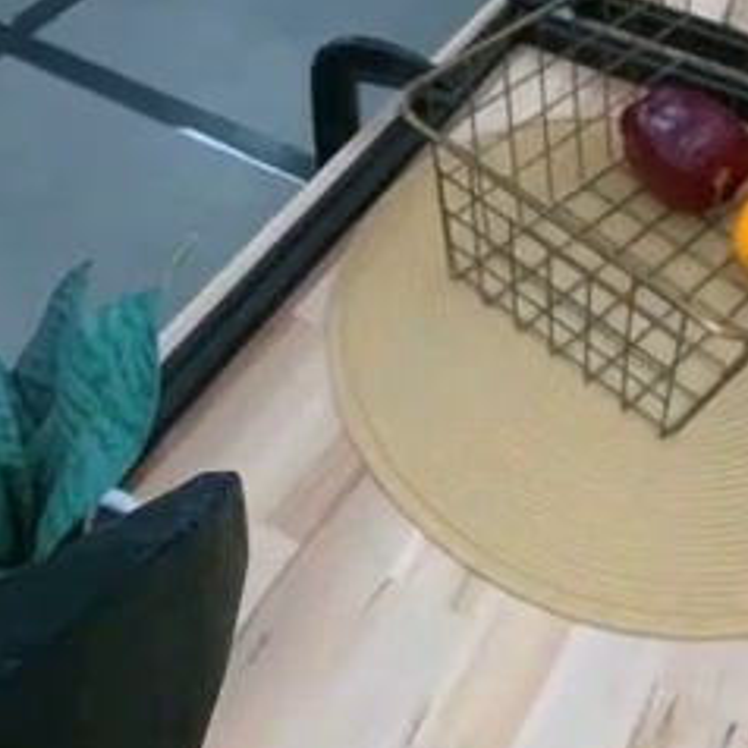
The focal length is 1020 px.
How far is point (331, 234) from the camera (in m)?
0.615
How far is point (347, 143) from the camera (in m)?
0.721
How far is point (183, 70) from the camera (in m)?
2.173
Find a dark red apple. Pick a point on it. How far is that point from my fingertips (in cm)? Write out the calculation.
Where the fingertips would meet: pixel (578, 518), depth: about 11.0 cm
Dark red apple: pixel (686, 143), depth: about 60.3 cm
Ahead = object depth - fingertip depth = 60.3 - 11.0 = 49.3 cm
Right of the fingertips: about 11.0 cm
Down from the fingertips: about -13.6 cm
Total distance = sqrt(ahead^2 + right^2 + down^2) = sqrt(49.3^2 + 11.0^2 + (-13.6)^2) = 52.3 cm
